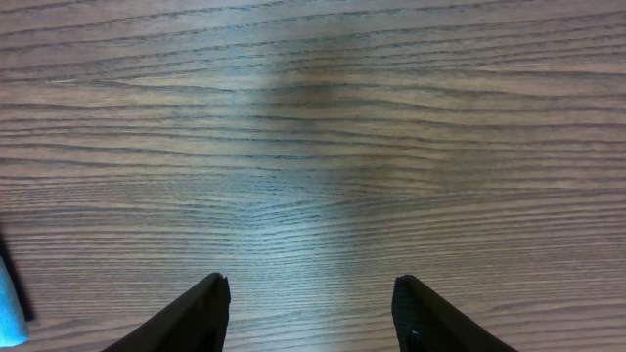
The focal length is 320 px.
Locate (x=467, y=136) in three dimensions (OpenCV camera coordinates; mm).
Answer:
(86, -21, 173)

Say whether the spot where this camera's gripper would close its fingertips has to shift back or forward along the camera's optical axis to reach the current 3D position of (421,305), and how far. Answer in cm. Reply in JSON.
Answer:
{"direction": "back", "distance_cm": 2.2}

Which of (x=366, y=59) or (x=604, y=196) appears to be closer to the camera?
(x=366, y=59)

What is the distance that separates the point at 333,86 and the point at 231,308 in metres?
0.167

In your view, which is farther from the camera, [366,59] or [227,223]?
[227,223]

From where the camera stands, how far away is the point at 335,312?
226mm

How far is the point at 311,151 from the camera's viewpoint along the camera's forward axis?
0.174m

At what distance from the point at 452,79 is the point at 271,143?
99mm

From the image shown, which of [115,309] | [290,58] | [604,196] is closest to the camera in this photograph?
[290,58]

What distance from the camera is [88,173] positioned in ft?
0.581

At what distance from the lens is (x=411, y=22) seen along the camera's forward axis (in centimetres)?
14.8

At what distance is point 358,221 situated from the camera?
19.4 cm

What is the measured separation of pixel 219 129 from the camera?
0.168 m

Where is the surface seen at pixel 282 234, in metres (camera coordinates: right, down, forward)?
(-0.017, 0.037, 0.197)

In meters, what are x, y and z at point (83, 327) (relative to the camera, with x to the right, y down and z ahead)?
(-0.164, 0.111, 0.228)

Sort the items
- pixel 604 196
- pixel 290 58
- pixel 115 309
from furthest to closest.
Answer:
pixel 115 309 > pixel 604 196 > pixel 290 58

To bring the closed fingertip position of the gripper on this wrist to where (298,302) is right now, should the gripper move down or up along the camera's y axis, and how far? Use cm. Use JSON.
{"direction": "down", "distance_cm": 5.5}

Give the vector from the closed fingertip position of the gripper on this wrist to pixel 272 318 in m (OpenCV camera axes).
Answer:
(-0.027, 0.068, 0.133)

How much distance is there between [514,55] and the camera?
0.155 metres

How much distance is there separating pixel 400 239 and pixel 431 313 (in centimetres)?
13.7

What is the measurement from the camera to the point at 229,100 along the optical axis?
162mm

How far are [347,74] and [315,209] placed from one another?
0.079 meters

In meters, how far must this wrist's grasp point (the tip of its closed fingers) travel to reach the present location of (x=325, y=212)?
0.098

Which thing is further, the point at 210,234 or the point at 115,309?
the point at 115,309

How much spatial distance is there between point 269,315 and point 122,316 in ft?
0.343

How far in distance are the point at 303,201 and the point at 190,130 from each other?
7.4 centimetres

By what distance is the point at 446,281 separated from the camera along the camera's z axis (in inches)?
8.52
